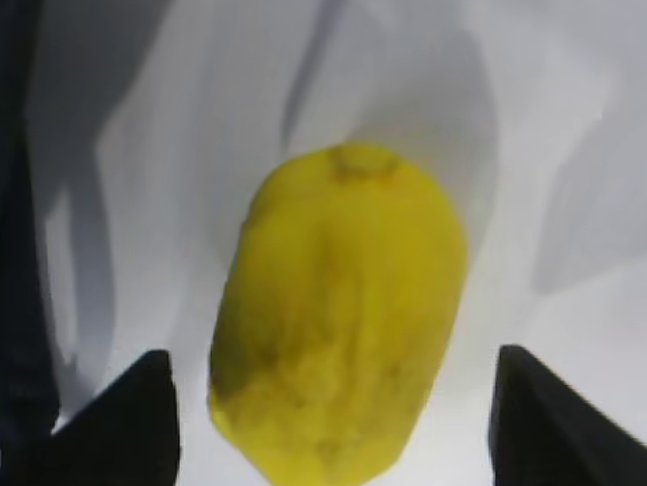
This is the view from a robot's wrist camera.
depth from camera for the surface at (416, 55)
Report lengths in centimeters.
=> 15.0 cm.
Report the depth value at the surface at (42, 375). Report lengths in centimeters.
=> 21.7 cm.
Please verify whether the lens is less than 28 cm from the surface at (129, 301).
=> Yep.
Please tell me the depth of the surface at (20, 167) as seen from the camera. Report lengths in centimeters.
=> 18.3 cm.
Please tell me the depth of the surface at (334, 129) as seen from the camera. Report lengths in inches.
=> 6.4 in.
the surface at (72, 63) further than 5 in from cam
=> Yep.
